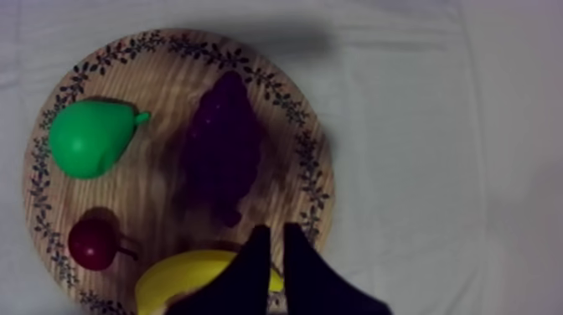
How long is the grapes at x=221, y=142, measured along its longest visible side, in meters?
~0.121 m
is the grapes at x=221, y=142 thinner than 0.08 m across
yes
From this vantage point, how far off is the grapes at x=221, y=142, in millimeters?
~248 mm
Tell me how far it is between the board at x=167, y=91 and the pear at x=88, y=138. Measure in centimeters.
~8.9 cm
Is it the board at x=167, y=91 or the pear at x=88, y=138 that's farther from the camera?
the board
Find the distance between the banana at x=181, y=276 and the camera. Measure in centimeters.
~25.6 cm
